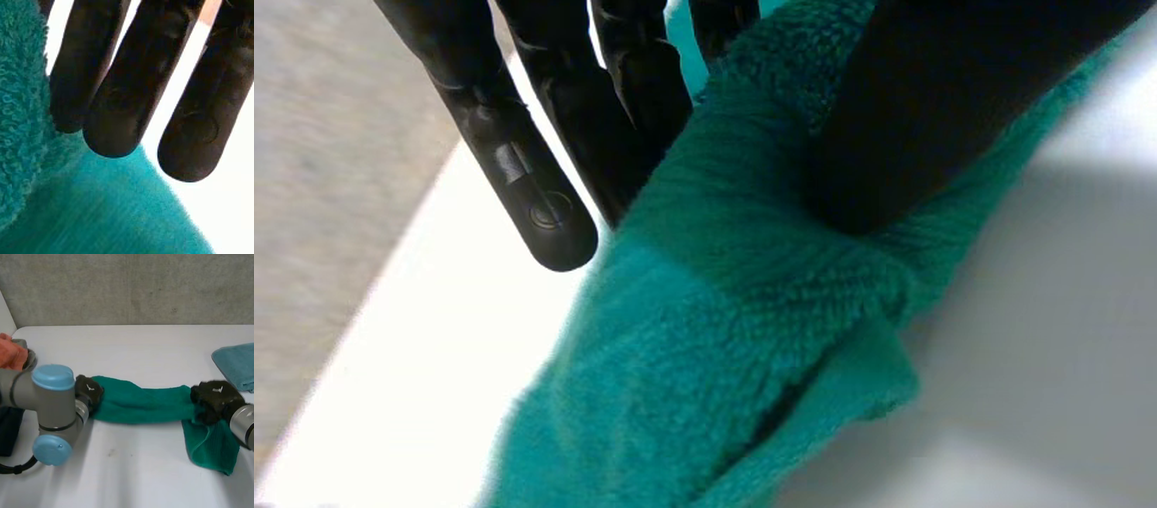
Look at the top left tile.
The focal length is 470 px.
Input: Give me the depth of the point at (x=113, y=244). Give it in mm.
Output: 170
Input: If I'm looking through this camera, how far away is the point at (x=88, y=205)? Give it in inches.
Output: 7.0
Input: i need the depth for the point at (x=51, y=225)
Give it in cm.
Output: 16.6
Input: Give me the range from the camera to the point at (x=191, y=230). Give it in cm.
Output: 19.5
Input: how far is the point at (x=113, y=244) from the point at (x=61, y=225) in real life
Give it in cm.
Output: 2.0
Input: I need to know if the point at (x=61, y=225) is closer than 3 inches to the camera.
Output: No.
